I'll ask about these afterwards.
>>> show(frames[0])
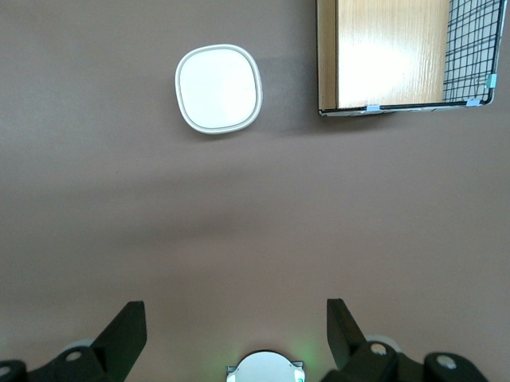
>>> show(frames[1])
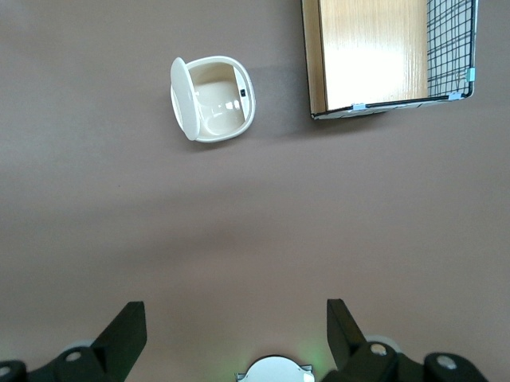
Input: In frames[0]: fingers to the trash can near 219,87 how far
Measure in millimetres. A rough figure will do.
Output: 384 millimetres
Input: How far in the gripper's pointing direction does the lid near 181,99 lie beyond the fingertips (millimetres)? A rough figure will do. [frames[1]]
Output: 343 millimetres
